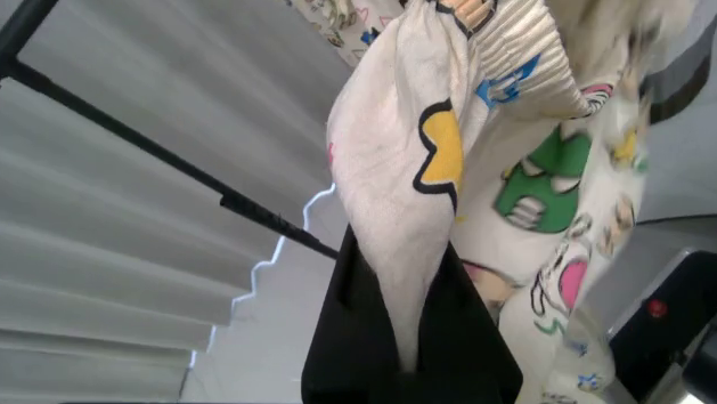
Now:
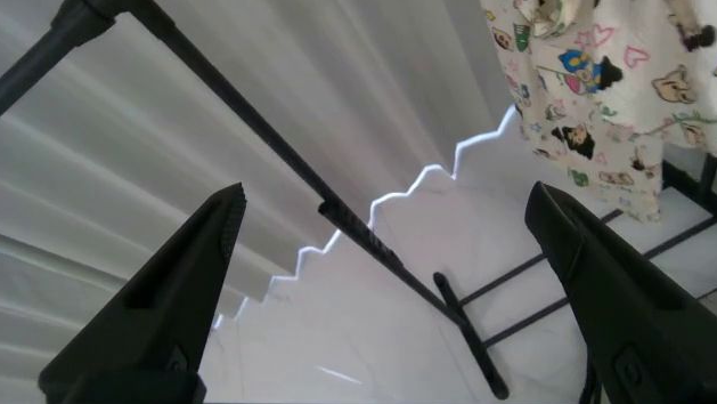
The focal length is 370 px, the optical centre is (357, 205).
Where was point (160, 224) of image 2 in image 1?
[108, 275]
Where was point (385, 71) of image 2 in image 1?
[276, 88]
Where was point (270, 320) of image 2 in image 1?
[240, 339]
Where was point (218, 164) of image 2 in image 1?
[148, 206]
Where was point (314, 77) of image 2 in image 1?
[213, 107]
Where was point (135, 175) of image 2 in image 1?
[70, 234]
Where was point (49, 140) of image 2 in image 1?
out of view
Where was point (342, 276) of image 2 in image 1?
[294, 279]
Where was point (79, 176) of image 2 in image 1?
[14, 248]
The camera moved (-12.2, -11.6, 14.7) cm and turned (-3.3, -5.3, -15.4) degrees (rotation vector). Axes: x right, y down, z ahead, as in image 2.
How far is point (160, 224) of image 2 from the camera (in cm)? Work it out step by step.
Match in image 1: (108, 275)
Lens distortion: small
With the camera's turn undone = (108, 275) rotated by (3.3, 5.3, 15.4) degrees = (149, 190)
Parallax in y = 190 - 224 = -34 px
Pixels from centre = 190 - 205 = -15 px
Depth = (focal length · move down - pixels from centre · move ahead) / parallax = (370 · (-11.6) - (-15) · 14.7) / (-34) = (-4292 - (-220.5)) / (-34) = -4071.5 / (-34) = 119.8 cm
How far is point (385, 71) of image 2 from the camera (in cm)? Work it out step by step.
Match in image 1: (276, 88)
Lens distortion: small
With the camera's turn undone = (276, 88) rotated by (3.3, 5.3, 15.4) degrees = (346, 53)
Parallax in x = 346 - 385 = -39 px
Pixels from centre = 346 - 357 = -11 px
Depth = (focal length · move right - pixels from centre · move ahead) / parallax = (370 · (-12.2) - (-11) · 14.7) / (-39) = (-4514 - (-161.7)) / (-39) = -4352.3 / (-39) = 111.6 cm
